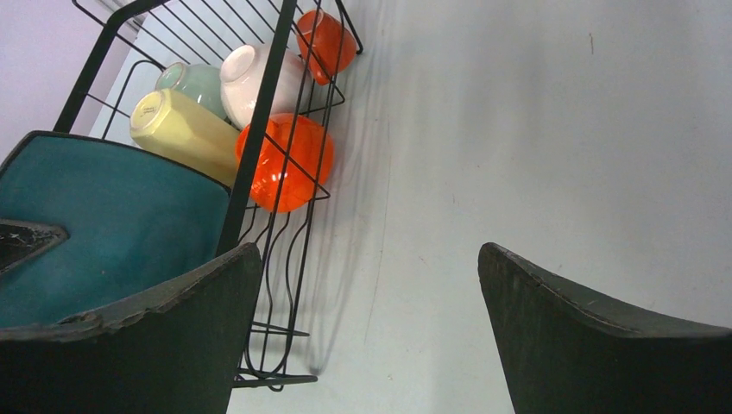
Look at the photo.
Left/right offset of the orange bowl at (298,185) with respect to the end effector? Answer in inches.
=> Around 2.7 in left.
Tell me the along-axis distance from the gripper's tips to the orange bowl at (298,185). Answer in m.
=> Close to 0.166 m.
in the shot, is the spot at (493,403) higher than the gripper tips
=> No.
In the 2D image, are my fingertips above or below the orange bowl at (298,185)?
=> The fingertips appear below the orange bowl at (298,185) in the 2D image.
